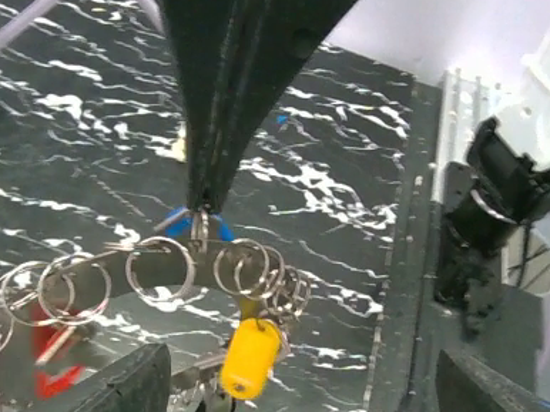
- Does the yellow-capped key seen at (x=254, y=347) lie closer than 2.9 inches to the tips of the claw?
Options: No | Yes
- No
